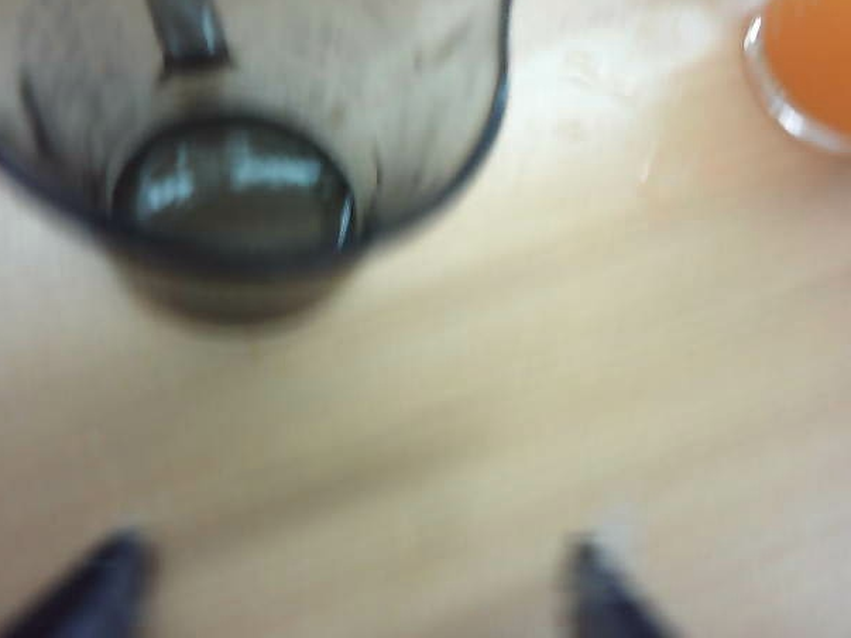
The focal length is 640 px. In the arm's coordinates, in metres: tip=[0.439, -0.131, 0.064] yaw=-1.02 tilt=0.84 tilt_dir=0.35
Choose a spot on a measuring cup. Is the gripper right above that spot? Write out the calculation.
Measuring cup: at (230, 130)
Going straight down, the gripper lands at: (336, 550)
Offset right in the picture ≈ -0.025 m
Offset up in the picture ≈ 0.074 m
Picture right, in the arm's axes = (cos(yaw), sin(yaw)) = (cos(-1.02), sin(-1.02)) = (0.523, -0.852)
Picture up, in the arm's axes = (-sin(yaw), cos(yaw)) = (0.852, 0.523)
Move = offset right × picture right + offset up × picture up = -0.025 × (0.523, -0.852) + 0.074 × (0.852, 0.523) = (0.050, 0.060) m
Target = tip + move = (0.439, -0.131) + (0.050, 0.060) = (0.489, -0.071) m
Distance to move = √(0.050² + 0.060²) = 0.078 m
Lined up (within 0.02 m)? 0.078 ≥ 0.02, so no
